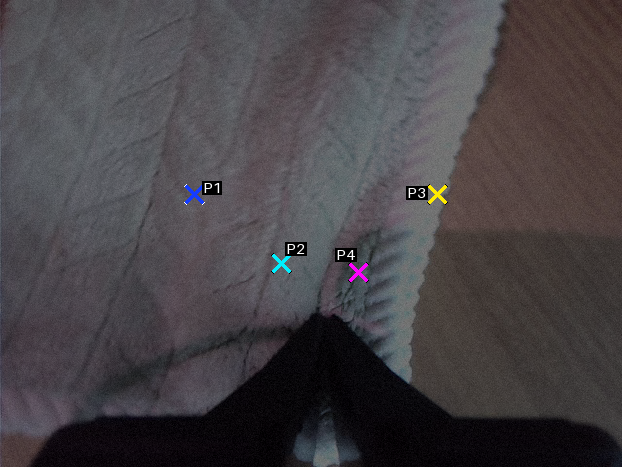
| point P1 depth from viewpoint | 13.5 cm |
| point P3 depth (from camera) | 12.9 cm |
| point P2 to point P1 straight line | 3.5 cm |
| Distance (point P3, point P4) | 3.3 cm |
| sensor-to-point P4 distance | 12.5 cm |
